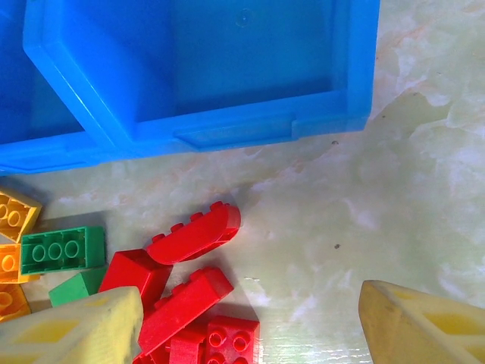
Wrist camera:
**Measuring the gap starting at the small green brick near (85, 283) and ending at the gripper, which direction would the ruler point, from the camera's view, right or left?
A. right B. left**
A. right

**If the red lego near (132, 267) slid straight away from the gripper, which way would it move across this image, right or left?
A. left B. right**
A. left

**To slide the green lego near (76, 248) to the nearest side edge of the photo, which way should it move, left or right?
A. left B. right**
A. left

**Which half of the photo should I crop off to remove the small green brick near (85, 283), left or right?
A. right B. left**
B. left

